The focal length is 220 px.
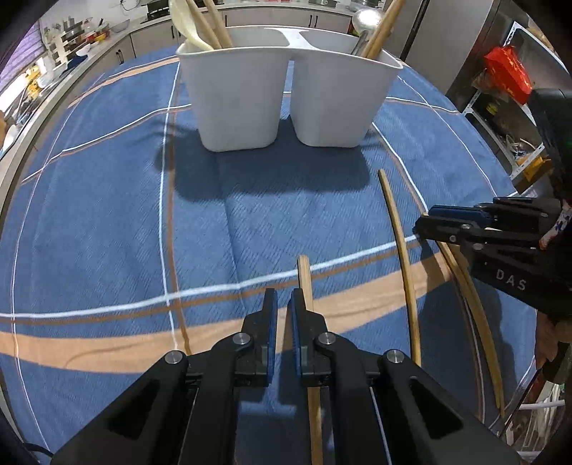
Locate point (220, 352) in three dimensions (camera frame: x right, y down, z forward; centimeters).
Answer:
(-2.4, 4.2, 7.1)

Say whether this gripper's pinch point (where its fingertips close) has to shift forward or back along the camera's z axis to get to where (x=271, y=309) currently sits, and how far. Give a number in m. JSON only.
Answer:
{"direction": "back", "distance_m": 0.029}

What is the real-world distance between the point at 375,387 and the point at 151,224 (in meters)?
0.165

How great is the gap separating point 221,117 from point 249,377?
6.11 inches

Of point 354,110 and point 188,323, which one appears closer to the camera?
point 188,323

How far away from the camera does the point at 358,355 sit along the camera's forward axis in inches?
2.77

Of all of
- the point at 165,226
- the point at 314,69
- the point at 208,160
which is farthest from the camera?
the point at 208,160

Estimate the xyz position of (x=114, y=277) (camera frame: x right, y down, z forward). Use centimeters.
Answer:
(-12.0, 2.7, 12.0)

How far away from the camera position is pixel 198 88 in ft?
0.355

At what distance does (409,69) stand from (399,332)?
58.5 cm

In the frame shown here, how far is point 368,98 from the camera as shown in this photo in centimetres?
13.2

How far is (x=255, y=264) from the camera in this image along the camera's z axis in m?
0.137

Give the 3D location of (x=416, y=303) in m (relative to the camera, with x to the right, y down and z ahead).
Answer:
(0.097, 0.048, 0.137)

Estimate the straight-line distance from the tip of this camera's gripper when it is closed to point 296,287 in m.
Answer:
0.010

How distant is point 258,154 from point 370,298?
141mm

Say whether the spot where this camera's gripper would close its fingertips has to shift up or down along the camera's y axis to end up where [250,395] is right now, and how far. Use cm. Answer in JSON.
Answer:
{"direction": "down", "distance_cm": 5.7}

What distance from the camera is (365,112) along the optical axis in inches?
5.77

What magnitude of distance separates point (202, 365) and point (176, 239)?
0.094m

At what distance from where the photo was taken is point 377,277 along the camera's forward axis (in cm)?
14.2

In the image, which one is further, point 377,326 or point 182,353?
point 377,326

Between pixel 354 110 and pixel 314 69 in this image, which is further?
pixel 354 110

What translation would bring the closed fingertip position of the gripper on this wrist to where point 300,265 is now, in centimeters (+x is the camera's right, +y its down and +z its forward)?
(1.0, -1.8, 0.8)

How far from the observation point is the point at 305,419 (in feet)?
0.330

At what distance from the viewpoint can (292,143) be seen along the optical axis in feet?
0.598

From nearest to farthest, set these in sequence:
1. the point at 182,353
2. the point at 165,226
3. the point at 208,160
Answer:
the point at 182,353 → the point at 165,226 → the point at 208,160

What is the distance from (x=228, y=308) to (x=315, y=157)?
5.40 inches

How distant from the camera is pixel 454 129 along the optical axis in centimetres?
25.4
